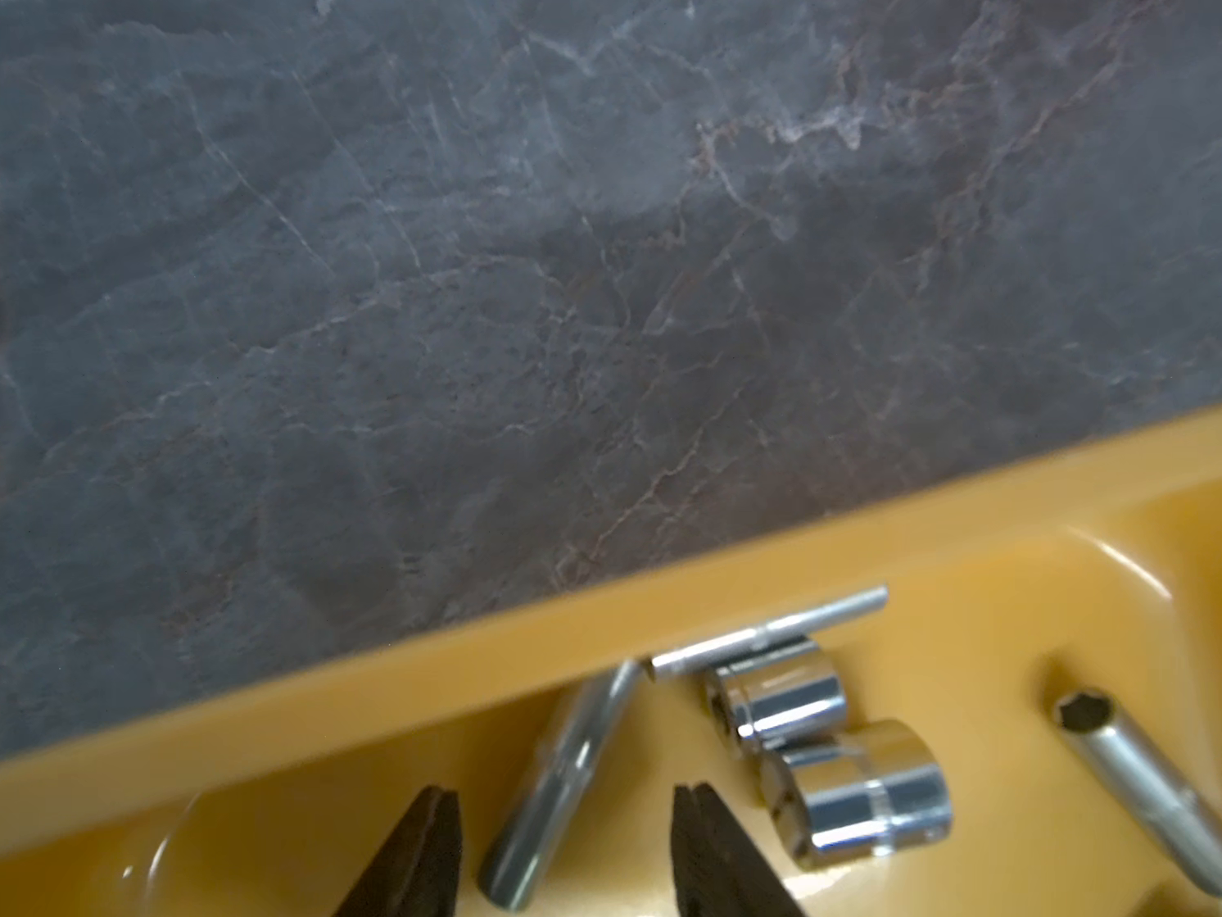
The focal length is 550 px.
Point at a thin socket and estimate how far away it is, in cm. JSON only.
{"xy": [730, 646], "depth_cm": 9.8}
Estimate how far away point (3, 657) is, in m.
0.10
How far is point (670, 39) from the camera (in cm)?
11.4
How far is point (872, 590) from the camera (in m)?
0.10
